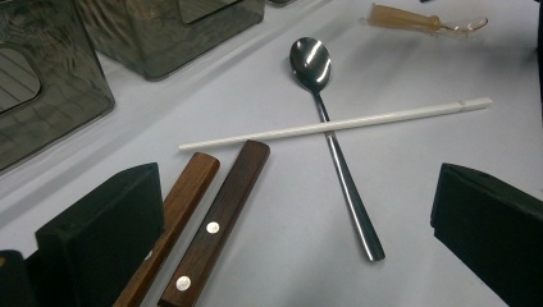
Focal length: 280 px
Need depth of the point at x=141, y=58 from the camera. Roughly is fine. around 0.20 m
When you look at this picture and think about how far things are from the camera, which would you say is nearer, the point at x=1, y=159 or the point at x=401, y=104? the point at x=1, y=159
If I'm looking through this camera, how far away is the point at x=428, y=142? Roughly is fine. around 0.20 m
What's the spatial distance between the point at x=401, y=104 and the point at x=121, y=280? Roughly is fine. around 0.22 m
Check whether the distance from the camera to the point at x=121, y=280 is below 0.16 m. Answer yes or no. yes
